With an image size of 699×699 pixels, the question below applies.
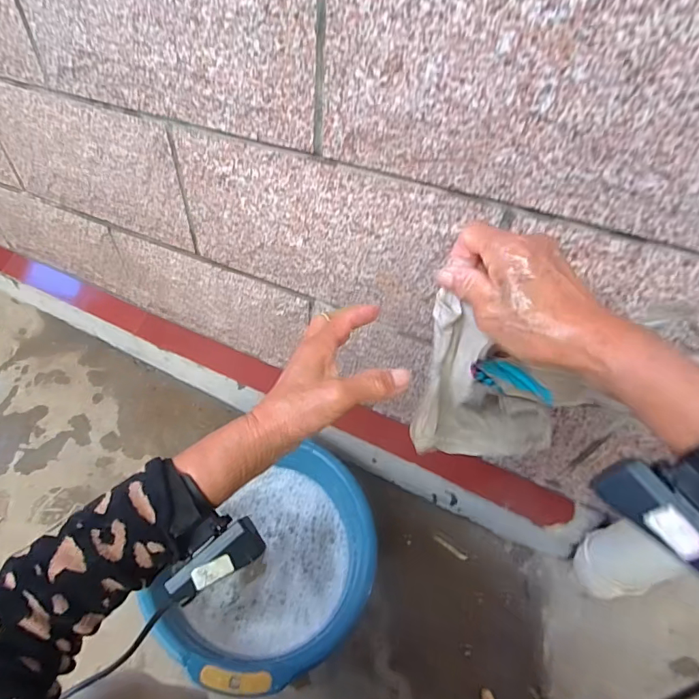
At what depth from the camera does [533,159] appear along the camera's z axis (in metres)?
0.392

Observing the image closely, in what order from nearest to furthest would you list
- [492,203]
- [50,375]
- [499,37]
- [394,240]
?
[499,37] < [492,203] < [394,240] < [50,375]

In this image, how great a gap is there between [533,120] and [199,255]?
485 millimetres

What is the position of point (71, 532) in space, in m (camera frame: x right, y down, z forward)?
(-0.171, 0.112, 0.246)

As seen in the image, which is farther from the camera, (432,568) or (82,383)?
(82,383)

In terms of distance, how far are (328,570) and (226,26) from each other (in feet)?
2.252

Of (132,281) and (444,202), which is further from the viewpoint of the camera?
(132,281)

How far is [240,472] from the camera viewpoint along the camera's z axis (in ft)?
0.976

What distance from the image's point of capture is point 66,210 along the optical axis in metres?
0.743

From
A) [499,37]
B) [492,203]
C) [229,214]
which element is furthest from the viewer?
[229,214]

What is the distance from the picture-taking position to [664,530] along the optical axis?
256 millimetres

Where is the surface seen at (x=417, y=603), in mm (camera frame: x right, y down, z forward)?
(99, 393, 693)

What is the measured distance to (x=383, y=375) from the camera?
32.5 cm

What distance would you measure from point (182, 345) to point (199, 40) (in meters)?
0.588

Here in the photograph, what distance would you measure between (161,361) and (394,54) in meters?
0.699

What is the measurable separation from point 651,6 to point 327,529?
66.6cm

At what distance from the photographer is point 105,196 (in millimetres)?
657

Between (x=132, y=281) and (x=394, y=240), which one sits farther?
(x=132, y=281)

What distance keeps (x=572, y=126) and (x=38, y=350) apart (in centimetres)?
107.0

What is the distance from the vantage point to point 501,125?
38.2 centimetres

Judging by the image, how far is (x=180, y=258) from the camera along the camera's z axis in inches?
27.47

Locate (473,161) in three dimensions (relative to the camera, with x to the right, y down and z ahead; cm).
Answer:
(10.5, -16.5, 41.2)

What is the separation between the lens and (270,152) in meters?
0.489
